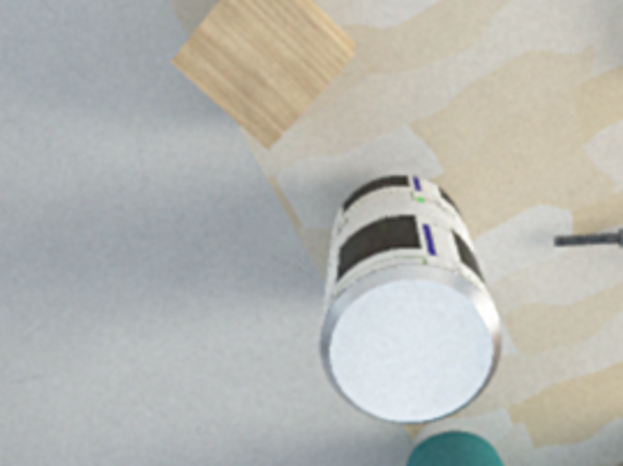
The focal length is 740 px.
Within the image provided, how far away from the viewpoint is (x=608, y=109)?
34.7 cm

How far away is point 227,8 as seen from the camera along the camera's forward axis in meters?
0.295

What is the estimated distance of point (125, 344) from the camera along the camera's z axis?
408 millimetres

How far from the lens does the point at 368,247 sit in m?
0.280

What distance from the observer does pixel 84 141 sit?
371mm
